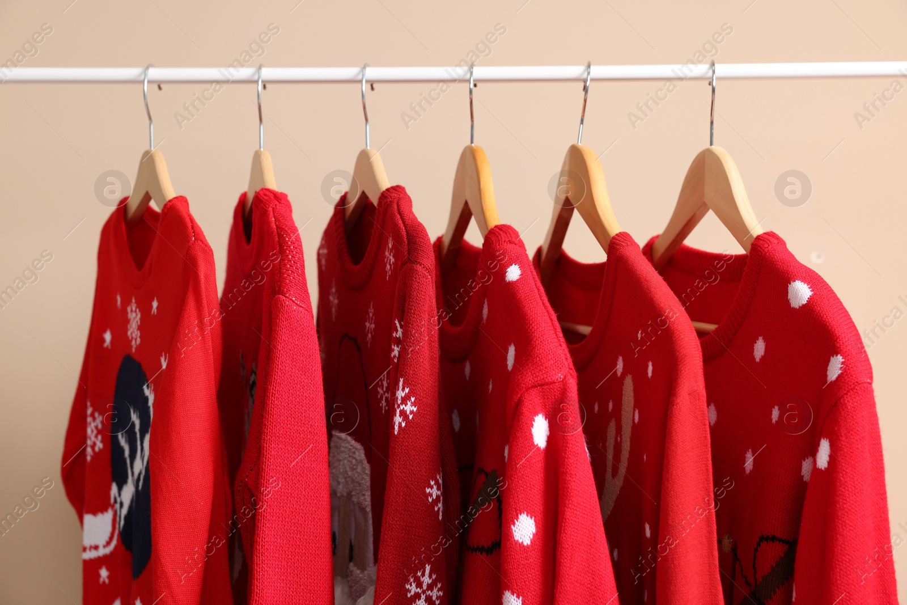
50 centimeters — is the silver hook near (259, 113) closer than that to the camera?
no
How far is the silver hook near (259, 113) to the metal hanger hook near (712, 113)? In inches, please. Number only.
16
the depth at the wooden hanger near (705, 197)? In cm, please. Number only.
71
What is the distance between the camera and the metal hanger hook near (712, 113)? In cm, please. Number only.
73
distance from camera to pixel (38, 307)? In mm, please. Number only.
1095
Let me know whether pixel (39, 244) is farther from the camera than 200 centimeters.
no
